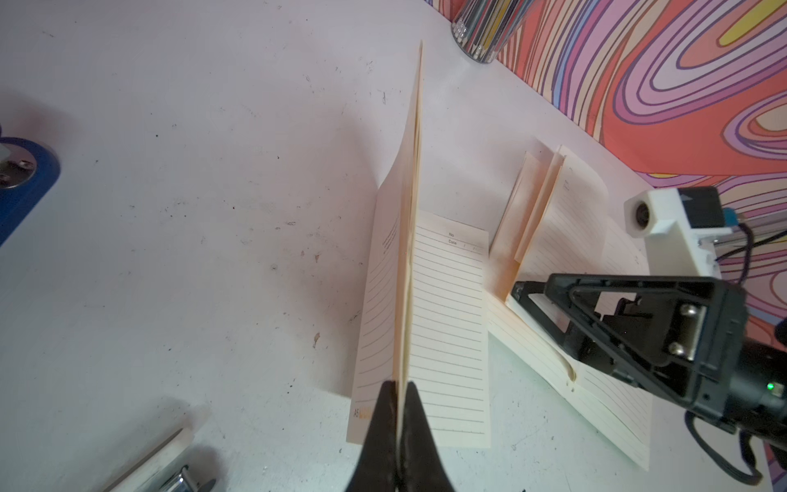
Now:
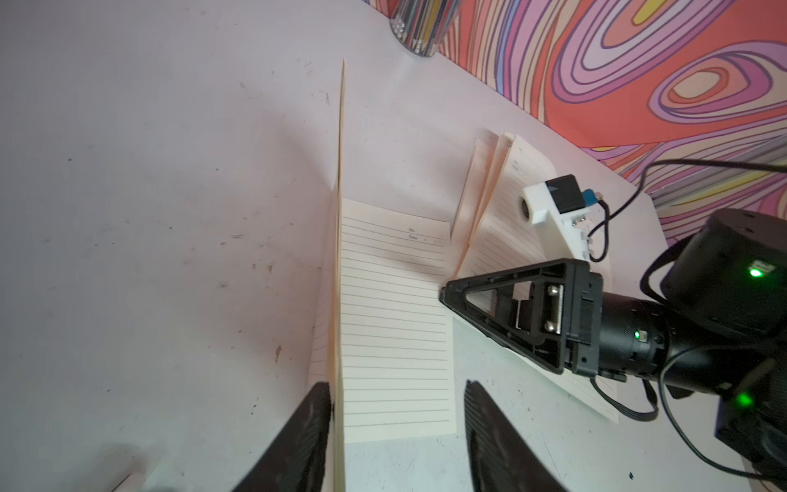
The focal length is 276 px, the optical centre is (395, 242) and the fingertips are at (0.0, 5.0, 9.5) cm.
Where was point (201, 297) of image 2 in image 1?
[253, 276]
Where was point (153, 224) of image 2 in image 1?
[218, 203]
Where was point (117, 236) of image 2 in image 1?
[188, 210]
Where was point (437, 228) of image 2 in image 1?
[477, 235]
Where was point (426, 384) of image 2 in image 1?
[464, 393]
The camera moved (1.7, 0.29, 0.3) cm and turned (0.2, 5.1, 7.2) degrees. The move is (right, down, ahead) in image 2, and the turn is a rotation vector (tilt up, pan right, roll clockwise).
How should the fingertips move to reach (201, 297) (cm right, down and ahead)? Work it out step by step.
Match in image 1: (253, 276)
Lens distortion: small
Corrected for the turn = (253, 276) rotated by (-0.2, -5.1, -7.2) degrees = (226, 299)
Parallax in x = 226 − 201 = 25 px
Pixels from centre = 226 − 395 = -169 px
Depth = (focal length × move right − pixels from centre × move ahead) / parallax = (276 × 1.7 − (-169) × 0.3) / 25 = (469.2 − (-50.7)) / 25 = 519.9 / 25 = 20.8 cm
Right of the camera ≈ -14.7 cm
Down from the camera ≈ 3.9 cm
From the fingertips = (right, down, depth) − fingertips = (-14.7, 3.9, 20.8) − (0.0, 5.0, 9.5) = (-14.7, -1.1, 11.3) cm
Between the fingers? no
